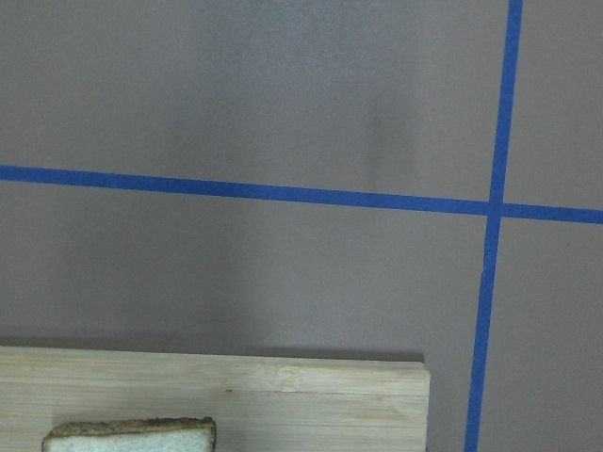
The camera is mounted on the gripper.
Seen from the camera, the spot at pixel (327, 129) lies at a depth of 12.0 in.
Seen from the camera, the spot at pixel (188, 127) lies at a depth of 11.8 in.
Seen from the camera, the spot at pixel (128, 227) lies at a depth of 11.9 in.
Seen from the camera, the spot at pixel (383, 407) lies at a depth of 11.8 in.
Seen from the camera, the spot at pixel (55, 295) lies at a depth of 11.9 in.
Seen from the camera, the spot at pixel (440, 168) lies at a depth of 12.2 in.
